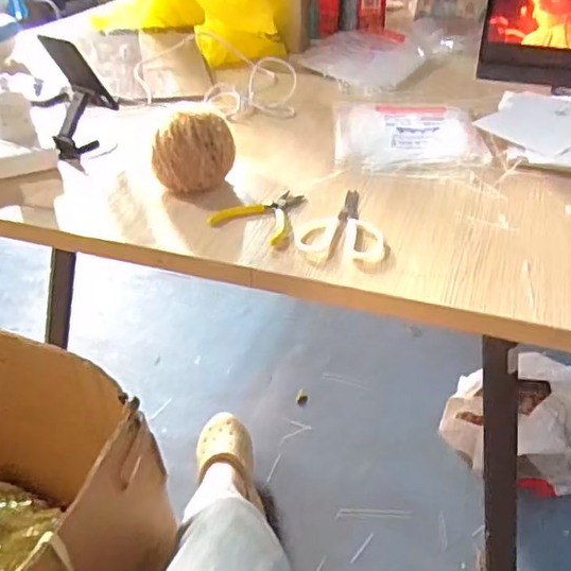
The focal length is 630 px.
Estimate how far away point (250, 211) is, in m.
0.704
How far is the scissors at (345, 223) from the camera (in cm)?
70.0
